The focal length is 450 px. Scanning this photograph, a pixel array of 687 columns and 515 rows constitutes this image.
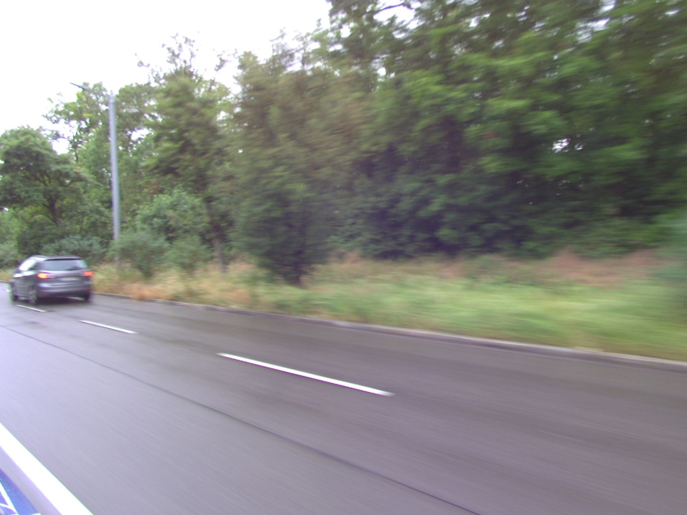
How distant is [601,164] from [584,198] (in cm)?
334

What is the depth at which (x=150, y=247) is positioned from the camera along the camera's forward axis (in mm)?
19116

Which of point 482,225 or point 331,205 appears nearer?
point 331,205

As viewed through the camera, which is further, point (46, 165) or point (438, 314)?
point (46, 165)

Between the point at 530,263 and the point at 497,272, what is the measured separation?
1918 mm

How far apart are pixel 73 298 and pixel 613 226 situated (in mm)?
16845

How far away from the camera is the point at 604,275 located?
39.6ft

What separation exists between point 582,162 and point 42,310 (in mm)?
16989

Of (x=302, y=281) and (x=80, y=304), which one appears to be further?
(x=80, y=304)

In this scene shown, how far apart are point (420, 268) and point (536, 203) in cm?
577

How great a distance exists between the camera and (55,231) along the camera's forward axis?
23.9 meters

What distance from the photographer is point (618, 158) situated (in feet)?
40.9

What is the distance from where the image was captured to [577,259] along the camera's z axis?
13467 mm

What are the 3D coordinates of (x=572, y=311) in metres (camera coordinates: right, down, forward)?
(3.86, 0.87, 7.51)

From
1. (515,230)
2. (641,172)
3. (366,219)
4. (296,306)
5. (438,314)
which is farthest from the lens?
(366,219)

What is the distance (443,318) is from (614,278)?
6370mm

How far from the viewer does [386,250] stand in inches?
725

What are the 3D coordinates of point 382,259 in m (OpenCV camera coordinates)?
(1.66, 0.09, 19.13)

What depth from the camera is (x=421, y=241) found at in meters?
18.0

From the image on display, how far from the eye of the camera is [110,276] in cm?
1921

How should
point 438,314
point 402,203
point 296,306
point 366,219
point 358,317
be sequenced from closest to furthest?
1. point 438,314
2. point 358,317
3. point 296,306
4. point 402,203
5. point 366,219

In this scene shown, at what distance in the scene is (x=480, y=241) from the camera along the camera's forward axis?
1612 cm

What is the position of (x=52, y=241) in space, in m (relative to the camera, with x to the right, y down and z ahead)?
(-15.79, -0.84, 24.96)
